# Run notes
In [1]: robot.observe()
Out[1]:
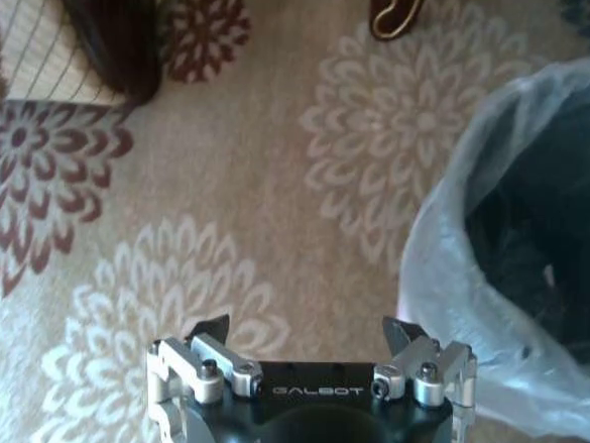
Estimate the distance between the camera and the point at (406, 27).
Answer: The camera is 24.1 inches from the point at (406, 27).
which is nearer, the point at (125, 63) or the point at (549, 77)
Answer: The nearer one is the point at (549, 77).
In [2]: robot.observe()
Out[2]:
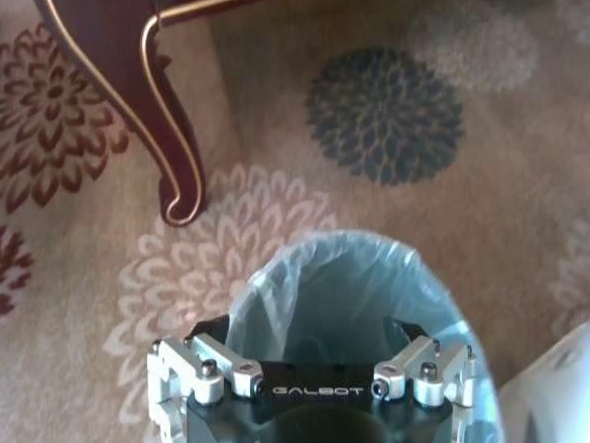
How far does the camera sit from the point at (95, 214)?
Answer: It's 25.4 inches away.
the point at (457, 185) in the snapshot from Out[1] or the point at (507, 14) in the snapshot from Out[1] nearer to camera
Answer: The point at (457, 185) in the snapshot from Out[1] is nearer.
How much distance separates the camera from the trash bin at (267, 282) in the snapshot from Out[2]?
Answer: About 11.6 inches from the camera.
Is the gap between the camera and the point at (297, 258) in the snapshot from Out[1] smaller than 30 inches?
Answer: Yes.
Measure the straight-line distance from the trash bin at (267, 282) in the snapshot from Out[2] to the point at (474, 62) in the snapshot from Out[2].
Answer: 31.0 inches or so.
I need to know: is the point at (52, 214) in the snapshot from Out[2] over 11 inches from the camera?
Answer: Yes.
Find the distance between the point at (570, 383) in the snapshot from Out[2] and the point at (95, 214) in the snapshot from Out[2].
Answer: ~29.9 inches
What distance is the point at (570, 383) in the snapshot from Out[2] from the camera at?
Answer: About 12.9 inches from the camera.
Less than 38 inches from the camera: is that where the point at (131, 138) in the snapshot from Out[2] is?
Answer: Yes.
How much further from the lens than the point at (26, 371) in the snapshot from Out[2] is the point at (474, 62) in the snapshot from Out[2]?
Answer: That's about 12.1 inches.
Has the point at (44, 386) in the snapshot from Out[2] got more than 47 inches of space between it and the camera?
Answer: No.
